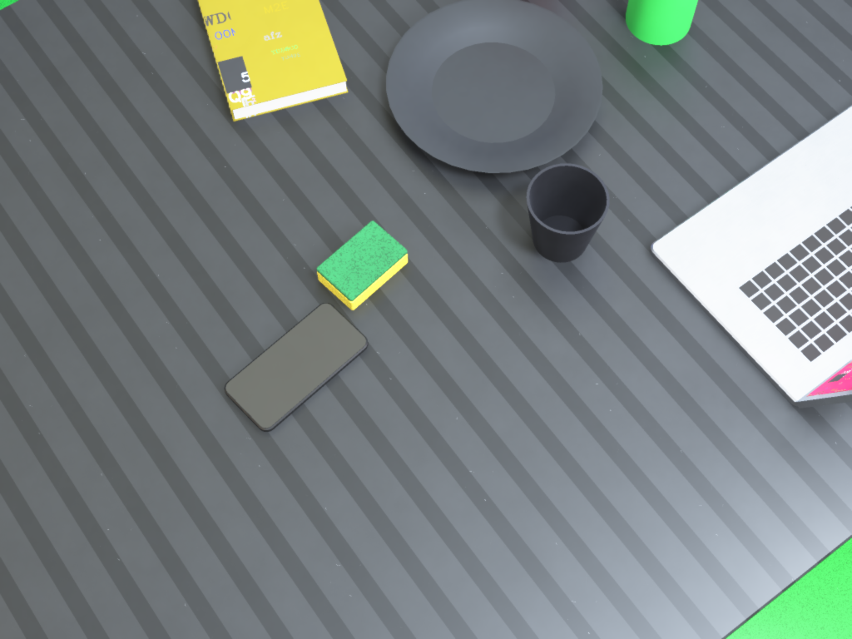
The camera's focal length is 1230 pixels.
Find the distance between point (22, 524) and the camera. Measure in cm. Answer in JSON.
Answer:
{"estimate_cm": 124}
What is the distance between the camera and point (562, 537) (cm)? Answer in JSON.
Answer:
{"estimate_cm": 123}
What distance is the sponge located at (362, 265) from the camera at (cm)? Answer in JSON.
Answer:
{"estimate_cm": 134}
